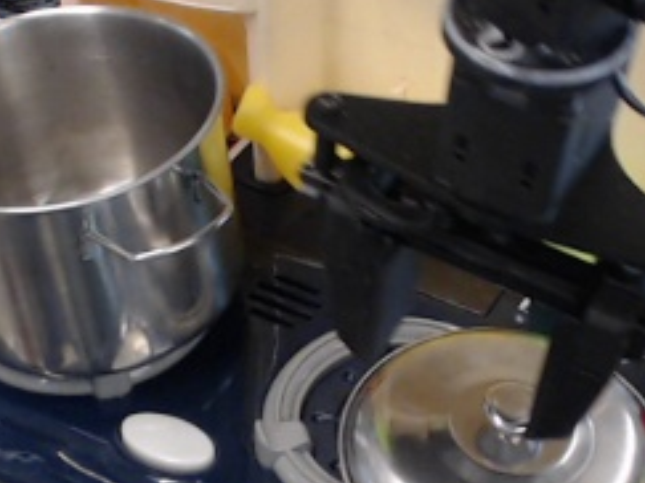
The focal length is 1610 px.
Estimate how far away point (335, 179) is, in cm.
38.4
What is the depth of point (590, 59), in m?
0.33
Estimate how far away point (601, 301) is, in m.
0.37
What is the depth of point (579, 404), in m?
0.39
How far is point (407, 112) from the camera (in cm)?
38.1
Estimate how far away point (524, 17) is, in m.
0.32
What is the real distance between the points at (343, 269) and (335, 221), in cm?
1.5
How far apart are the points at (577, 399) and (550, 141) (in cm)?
7.2
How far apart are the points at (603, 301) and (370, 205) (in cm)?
6.1
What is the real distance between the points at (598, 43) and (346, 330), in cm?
11.2
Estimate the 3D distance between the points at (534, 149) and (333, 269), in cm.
7.1
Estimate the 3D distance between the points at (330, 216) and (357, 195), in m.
0.008
